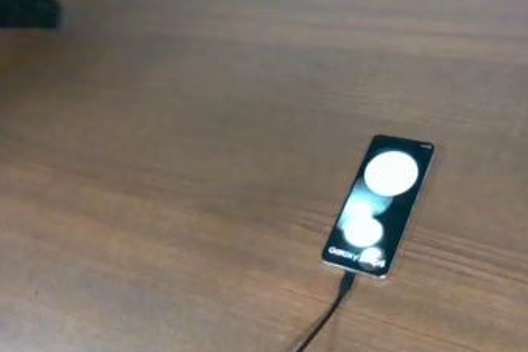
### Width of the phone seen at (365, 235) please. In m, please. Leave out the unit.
0.071

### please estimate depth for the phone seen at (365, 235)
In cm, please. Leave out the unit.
51.6

